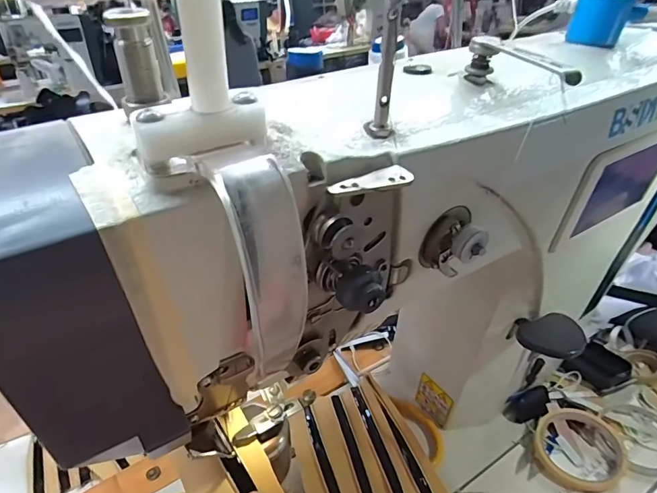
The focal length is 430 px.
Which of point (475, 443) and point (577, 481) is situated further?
point (475, 443)

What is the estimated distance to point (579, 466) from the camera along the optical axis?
489 mm

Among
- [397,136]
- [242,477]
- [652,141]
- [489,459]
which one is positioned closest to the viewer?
[397,136]

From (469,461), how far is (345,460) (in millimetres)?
175

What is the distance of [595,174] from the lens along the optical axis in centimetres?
30.6

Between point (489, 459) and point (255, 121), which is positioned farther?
point (489, 459)

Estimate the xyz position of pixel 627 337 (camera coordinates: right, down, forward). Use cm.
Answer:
(43.1, 13.4, 64.3)

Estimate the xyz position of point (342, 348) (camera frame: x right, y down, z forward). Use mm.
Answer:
(18, 148, 614)

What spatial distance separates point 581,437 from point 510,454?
0.088 metres

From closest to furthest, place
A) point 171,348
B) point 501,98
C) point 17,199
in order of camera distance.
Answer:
point 17,199, point 171,348, point 501,98

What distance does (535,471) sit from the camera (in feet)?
1.589

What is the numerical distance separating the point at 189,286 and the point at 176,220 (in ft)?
0.101

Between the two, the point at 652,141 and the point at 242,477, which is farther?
the point at 652,141

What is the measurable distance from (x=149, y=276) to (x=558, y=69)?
202 mm

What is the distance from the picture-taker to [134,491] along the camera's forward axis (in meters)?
0.445

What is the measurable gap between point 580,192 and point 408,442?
32.0cm

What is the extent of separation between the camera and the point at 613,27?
1.080 ft

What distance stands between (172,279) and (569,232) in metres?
0.293

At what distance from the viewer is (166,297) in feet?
0.544

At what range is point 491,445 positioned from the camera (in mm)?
544

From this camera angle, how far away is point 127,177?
0.155 metres

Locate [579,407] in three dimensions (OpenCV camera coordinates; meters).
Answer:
(0.303, 0.197, 0.530)

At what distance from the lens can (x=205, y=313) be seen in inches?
7.19
